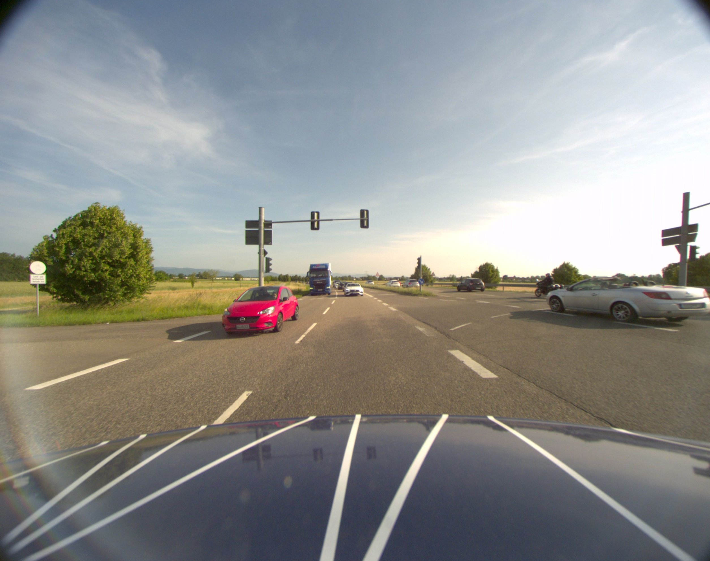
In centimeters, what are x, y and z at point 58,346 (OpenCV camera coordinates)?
(-894, 199, 787)

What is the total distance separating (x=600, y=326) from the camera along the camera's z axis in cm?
782

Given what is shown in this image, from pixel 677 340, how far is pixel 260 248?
1964cm

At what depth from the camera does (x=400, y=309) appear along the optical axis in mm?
13940

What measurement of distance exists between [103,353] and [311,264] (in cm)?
2624

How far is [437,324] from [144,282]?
1873cm

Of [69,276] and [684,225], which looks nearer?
[69,276]

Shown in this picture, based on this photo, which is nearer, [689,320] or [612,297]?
[689,320]

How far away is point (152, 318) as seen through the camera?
12.5 meters

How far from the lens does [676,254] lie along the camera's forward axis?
18.4 m

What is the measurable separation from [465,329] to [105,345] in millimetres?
11063

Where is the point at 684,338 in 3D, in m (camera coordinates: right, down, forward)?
(8.01, 1.40, 6.05)

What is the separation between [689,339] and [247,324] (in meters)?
11.2

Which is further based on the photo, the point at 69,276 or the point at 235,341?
the point at 69,276

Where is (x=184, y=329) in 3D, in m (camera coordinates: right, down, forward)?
(-6.73, 1.94, 10.29)

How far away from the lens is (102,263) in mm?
15043

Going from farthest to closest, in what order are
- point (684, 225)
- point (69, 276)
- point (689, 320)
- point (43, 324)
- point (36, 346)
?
1. point (684, 225)
2. point (69, 276)
3. point (43, 324)
4. point (36, 346)
5. point (689, 320)

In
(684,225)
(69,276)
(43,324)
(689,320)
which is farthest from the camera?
(684,225)

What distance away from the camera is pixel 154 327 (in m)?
10.7

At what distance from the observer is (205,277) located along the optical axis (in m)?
48.8

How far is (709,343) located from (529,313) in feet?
17.9

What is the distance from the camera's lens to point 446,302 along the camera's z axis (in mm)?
16853

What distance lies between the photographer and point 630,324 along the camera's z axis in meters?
8.00
